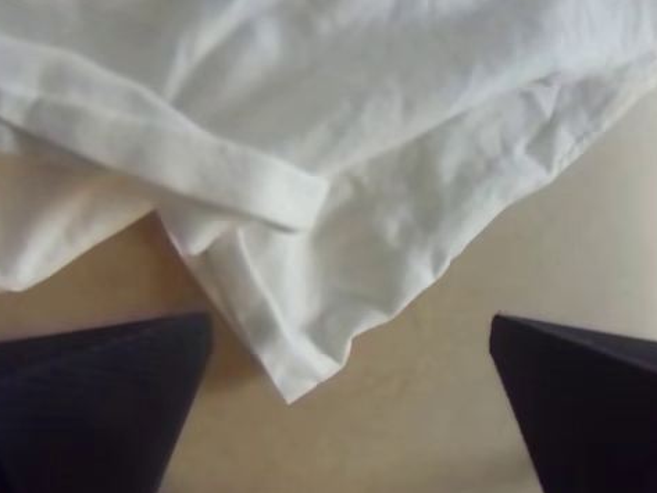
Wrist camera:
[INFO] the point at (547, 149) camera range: 0.225 metres.
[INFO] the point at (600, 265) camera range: 0.262 metres.
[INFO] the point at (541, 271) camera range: 0.248 metres.
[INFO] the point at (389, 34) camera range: 0.150 metres.
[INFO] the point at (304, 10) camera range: 0.143 metres.
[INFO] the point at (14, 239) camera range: 0.167 metres.
